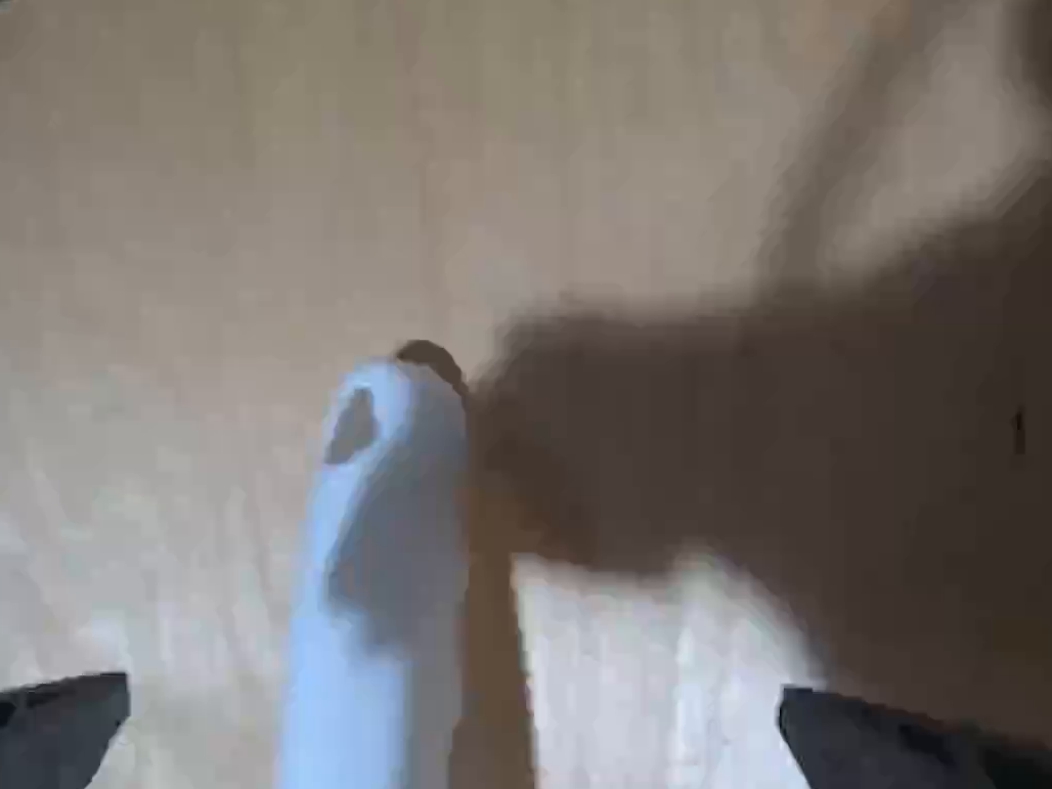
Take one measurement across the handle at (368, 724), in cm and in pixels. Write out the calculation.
True size ≈ 2.7 cm
Opposite edges: (283, 719), (453, 730)
Size in pixels = sqrt((453 - 283)^2 + (730 - 719)^2) = 170 px
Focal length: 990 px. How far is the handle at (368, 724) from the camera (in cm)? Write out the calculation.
Distance from the camera = focal length * true size / size in pixels = 990 * 2.7 / 170 = 15.7 cm
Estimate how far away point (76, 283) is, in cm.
24.6
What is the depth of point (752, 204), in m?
0.149
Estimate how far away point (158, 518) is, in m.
0.227
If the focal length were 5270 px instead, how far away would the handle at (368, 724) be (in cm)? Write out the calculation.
Distance from the camera = focal length * true size / size in pixels = 5270 * 2.7 / 170 = 83.7 cm
